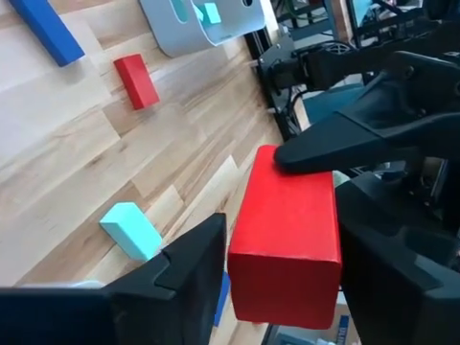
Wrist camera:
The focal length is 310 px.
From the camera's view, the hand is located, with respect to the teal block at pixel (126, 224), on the right.
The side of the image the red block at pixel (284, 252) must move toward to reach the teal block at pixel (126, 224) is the left.
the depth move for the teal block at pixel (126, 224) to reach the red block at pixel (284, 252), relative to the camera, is closer
